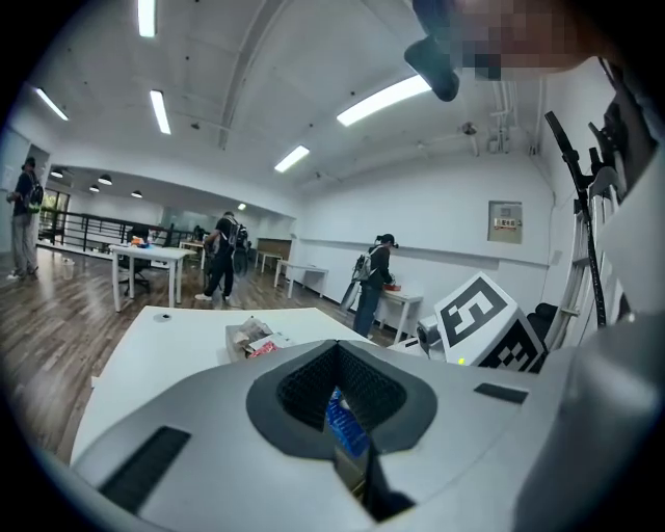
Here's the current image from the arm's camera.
the surface at (262,340) observed depth: 0.30 m
measured depth of the surface at (293,316): 0.69 m
depth order the surface at (216,270) vs the surface at (394,167) - farther: the surface at (394,167)
the surface at (394,148) depth: 2.17 m
the surface at (312,296) range from camera: 3.76 m
